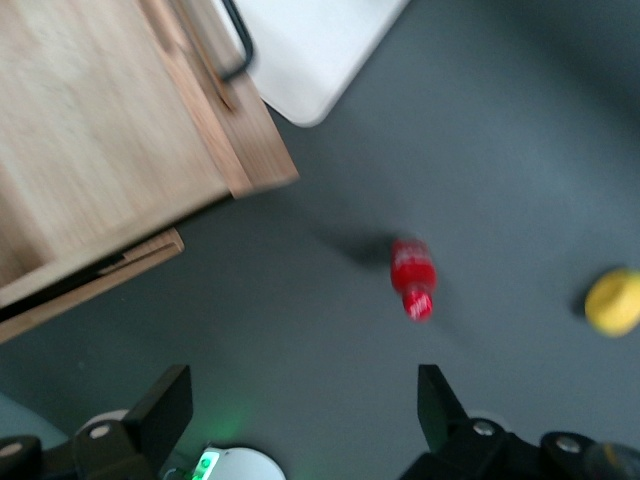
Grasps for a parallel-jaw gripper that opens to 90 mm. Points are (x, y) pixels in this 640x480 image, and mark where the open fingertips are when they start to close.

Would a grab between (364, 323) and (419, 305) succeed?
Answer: No

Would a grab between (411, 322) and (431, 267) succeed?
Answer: Yes

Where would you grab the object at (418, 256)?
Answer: [[386, 310], [438, 266]]

